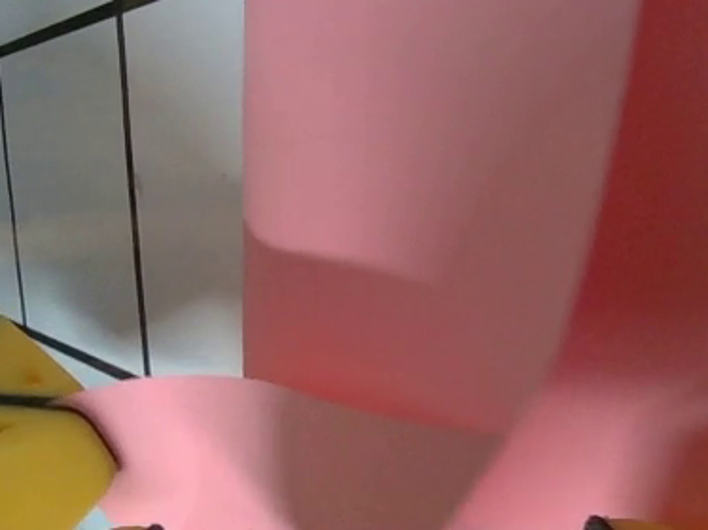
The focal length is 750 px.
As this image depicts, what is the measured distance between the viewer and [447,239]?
11.7cm

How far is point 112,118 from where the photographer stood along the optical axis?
0.659ft

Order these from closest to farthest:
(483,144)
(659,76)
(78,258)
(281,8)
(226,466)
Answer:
(659,76) < (483,144) < (281,8) < (226,466) < (78,258)

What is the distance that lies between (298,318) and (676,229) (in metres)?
0.079

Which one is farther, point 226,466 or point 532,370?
point 226,466

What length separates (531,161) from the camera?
4.10 inches

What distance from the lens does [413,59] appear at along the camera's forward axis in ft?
0.387

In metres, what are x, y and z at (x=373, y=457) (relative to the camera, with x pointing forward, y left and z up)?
(0.137, -0.004, -0.035)

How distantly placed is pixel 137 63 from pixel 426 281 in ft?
0.346

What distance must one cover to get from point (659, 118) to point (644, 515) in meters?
0.051

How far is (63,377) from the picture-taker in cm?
13.5

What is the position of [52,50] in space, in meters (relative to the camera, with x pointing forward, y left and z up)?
(0.226, 0.090, 0.064)

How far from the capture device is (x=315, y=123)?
138 millimetres

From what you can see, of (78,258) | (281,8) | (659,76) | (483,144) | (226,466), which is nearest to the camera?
(659,76)

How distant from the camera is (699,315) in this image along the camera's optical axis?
0.089m

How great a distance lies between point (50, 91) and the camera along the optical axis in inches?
9.10

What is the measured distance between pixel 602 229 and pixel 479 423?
3.8 centimetres

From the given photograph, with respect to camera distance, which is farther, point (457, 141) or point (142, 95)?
point (142, 95)

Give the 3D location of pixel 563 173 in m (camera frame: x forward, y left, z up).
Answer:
(0.101, -0.028, 0.012)

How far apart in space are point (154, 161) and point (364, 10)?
0.081 meters

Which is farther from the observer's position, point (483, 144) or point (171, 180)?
point (171, 180)

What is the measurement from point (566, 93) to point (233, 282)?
9.0 cm

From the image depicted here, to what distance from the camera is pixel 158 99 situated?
18.1cm
